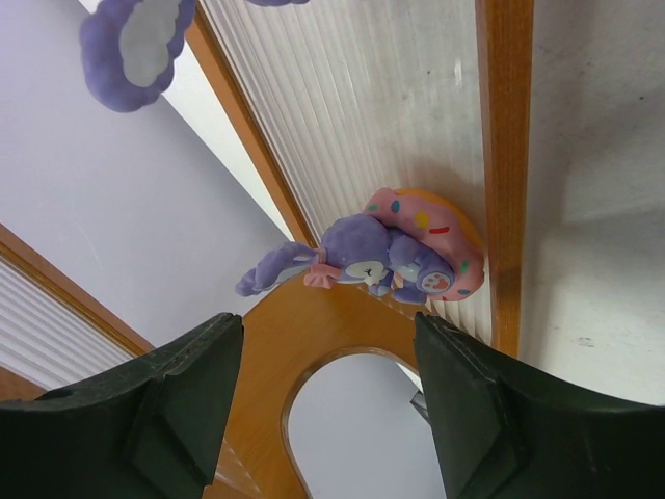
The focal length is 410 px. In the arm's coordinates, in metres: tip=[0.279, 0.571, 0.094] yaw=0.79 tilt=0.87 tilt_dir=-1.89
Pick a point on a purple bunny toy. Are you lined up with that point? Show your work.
Purple bunny toy: at (366, 252)
Where the gripper would land if it went straight down: (415, 215)
Offset right in the image ≈ -0.004 m
Offset up in the image ≈ -0.010 m
Image right, in the arm's axes = (cos(yaw), sin(yaw)) = (cos(0.79), sin(0.79)) = (0.704, 0.710)
Image up, in the arm's axes = (-sin(yaw), cos(yaw)) = (-0.710, 0.704)
Move = offset right * image right + offset up * image up = -0.004 * (0.704, 0.710) + (-0.010) * (-0.710, 0.704) = (0.004, -0.010) m
Target = tip + move = (0.279, 0.571) + (0.004, -0.010) = (0.283, 0.561) m
Length of the move = sqrt(0.004^2 + (-0.010)^2) = 0.011 m
Lined up (within 0.02 m)? 0.011 < 0.02, so yes
